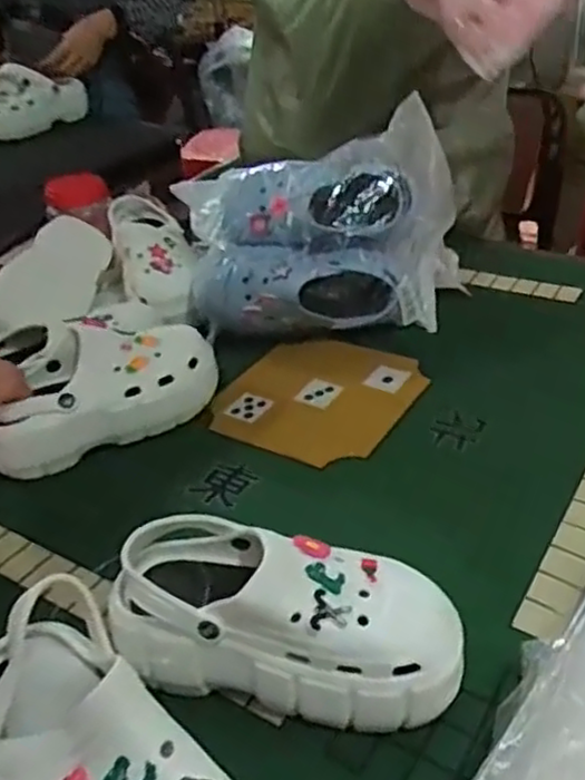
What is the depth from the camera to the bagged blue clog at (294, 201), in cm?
95.5
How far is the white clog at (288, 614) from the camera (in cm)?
54.8
